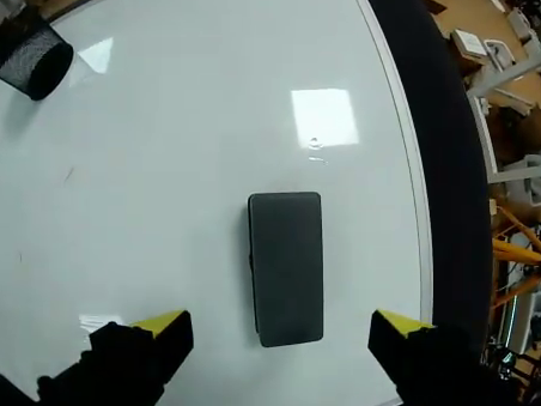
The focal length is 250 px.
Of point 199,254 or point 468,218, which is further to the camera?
point 468,218

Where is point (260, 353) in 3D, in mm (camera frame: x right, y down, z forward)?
(-10, 133, 195)

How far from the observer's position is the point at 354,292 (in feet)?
0.670

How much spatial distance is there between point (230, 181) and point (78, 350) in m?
0.250

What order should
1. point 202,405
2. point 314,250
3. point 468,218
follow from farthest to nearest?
point 468,218 > point 202,405 > point 314,250

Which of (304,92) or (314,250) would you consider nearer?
(314,250)

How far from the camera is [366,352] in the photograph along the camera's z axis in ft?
0.662

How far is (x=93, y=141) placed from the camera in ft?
0.638

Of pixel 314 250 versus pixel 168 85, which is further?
pixel 168 85

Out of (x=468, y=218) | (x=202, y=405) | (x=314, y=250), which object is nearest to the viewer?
(x=314, y=250)

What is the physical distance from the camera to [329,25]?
0.220m

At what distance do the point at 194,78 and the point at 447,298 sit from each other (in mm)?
343

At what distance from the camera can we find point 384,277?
207 millimetres

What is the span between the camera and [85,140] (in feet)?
0.636

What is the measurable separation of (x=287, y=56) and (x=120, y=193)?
0.198 m

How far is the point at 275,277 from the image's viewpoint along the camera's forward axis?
0.157 m

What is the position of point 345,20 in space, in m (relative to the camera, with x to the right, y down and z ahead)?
(0.082, -0.209, 0.222)

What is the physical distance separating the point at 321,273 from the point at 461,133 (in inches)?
9.57

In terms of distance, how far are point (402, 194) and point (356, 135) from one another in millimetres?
70

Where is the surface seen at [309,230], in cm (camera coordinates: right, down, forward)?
(2.5, 1.8, 16.0)

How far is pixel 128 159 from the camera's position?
0.196m

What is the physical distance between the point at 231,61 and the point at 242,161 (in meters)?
0.100

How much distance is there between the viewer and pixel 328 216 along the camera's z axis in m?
0.206
